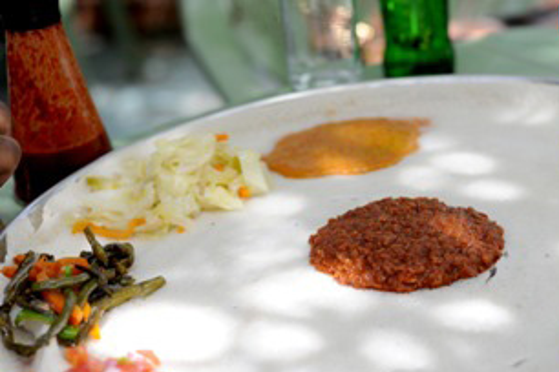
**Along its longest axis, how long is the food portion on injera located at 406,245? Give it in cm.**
I'd put the food portion on injera located at 406,245 at 10.5 cm.

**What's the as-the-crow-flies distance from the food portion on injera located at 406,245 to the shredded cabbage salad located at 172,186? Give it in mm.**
Close to 159 mm.

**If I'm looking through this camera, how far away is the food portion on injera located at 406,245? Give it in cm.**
Estimated at 72.7 cm.

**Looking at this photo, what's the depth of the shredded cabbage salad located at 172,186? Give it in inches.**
Estimated at 31.3 in.

